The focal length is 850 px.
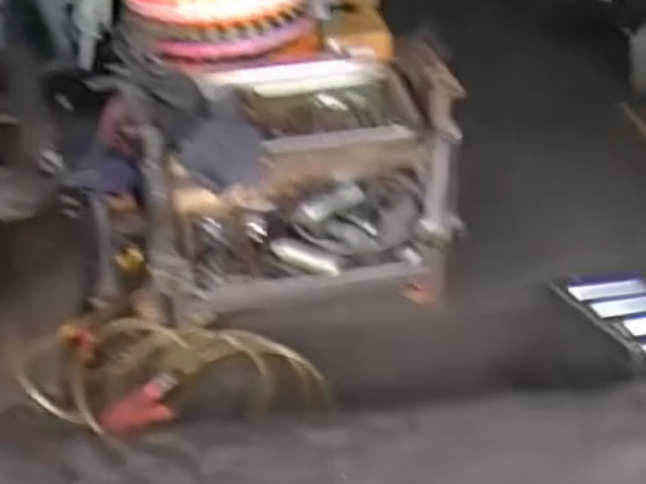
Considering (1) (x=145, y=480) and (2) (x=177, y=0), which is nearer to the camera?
(1) (x=145, y=480)

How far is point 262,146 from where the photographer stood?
160.9 cm

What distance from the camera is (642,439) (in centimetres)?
125.4

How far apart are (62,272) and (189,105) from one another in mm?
788

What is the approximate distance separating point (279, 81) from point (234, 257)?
37.7 cm

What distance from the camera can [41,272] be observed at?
7.025 ft

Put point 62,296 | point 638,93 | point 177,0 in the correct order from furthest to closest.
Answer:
point 638,93, point 62,296, point 177,0

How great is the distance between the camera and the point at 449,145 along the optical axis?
5.196 feet

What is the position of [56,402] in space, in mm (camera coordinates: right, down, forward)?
(-503, 304, 1604)

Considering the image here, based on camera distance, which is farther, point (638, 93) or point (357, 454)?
point (638, 93)

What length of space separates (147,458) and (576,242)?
1131 mm

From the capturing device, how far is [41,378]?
1.623 meters

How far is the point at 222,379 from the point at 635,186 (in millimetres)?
1111

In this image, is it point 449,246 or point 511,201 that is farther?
point 511,201

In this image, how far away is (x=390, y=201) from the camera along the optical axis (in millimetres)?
1801

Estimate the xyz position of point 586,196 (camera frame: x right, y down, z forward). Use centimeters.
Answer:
(62.1, -10.8, 202.1)

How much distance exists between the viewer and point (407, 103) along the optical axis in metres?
1.740

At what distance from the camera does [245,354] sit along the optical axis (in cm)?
164.8

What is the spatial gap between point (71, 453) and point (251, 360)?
47.4 cm

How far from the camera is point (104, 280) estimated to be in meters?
1.817

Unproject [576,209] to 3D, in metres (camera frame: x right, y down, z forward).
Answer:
(0.594, -0.075, 2.006)

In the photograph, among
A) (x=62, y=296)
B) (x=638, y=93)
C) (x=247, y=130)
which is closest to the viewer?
(x=247, y=130)

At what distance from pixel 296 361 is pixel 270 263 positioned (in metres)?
0.240
